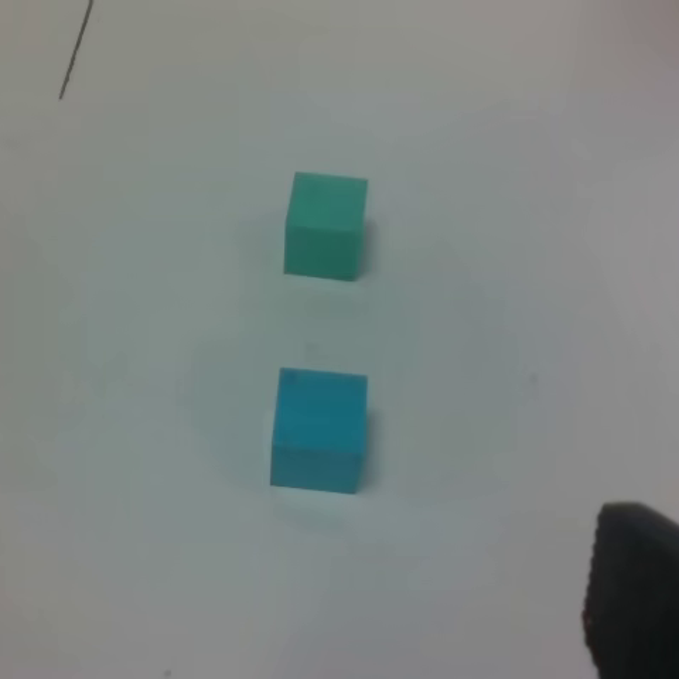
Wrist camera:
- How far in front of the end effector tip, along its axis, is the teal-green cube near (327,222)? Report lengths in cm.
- 35.3cm
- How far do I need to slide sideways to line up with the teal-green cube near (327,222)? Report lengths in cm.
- 5.4cm to the right
